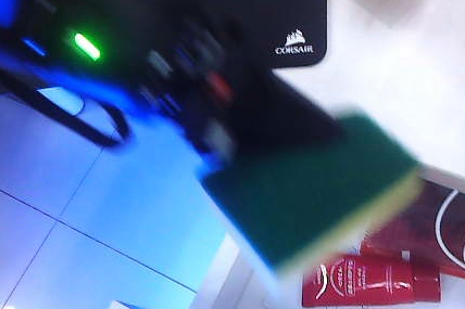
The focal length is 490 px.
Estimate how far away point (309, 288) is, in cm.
45.8
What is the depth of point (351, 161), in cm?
26.3
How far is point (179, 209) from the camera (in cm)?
117.3
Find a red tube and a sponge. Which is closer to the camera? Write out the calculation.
Red tube: pixel (354, 280), depth: about 44.5 cm
Sponge: pixel (299, 204), depth: about 24.5 cm
Comparison: 24.5 < 44.5
Closer: sponge
